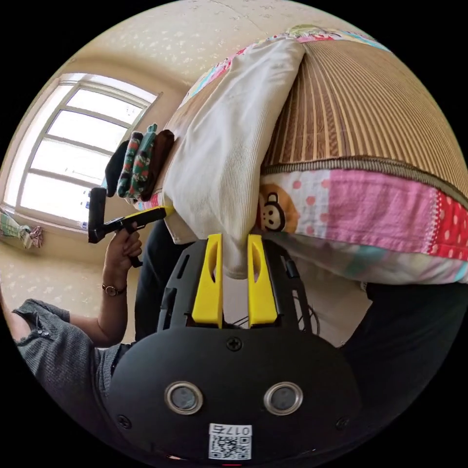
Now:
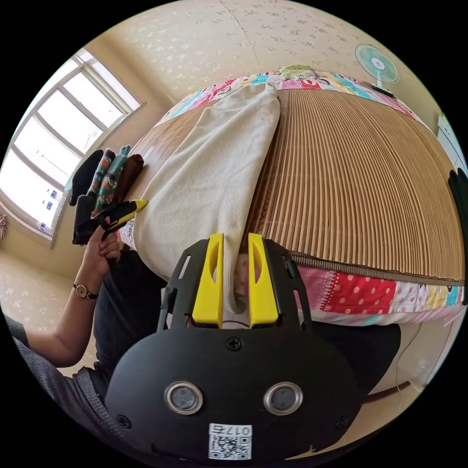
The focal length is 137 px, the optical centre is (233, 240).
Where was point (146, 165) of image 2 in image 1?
[177, 138]
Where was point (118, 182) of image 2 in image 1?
[150, 158]
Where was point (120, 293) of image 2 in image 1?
[161, 267]
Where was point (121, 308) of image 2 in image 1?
[163, 283]
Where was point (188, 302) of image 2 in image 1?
on the gripper
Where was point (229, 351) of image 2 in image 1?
on the gripper
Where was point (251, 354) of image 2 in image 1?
on the gripper
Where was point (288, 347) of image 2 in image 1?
on the gripper
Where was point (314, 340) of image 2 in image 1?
on the gripper
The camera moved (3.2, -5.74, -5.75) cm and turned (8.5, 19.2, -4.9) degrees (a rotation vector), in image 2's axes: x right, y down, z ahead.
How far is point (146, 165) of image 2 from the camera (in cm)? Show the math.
Same point in image 1: (177, 138)
Lens distortion: too large to triangulate
Depth by eye ≈ 46.0 cm
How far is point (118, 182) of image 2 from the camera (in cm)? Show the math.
Same point in image 1: (150, 158)
Lens distortion: too large to triangulate
Depth by eye ≈ 37.5 cm
